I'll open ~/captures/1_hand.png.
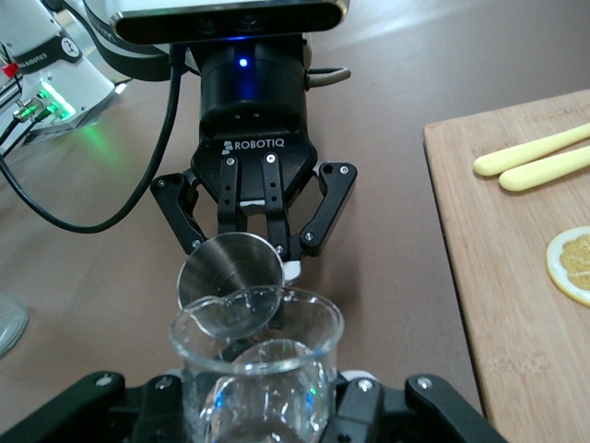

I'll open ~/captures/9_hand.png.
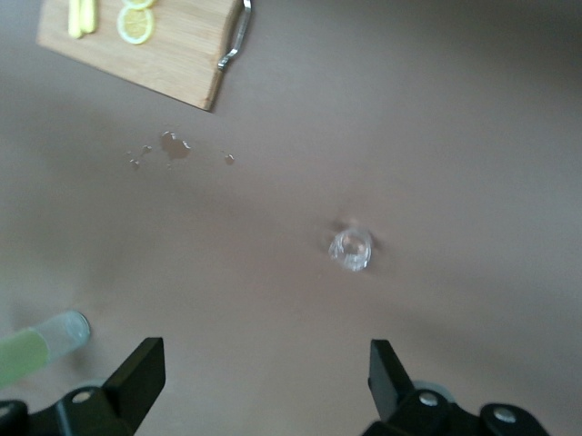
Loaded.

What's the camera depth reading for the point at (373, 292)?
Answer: 0.489 metres
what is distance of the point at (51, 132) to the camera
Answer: 0.621 metres
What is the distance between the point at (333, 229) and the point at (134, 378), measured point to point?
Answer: 0.390 metres
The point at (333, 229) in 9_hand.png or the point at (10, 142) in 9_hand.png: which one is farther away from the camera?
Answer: the point at (10, 142) in 9_hand.png
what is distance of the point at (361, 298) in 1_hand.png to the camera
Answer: 0.275 metres
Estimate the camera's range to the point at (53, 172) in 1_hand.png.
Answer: 0.651 metres
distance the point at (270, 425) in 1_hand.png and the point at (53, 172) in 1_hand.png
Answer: 0.719 metres
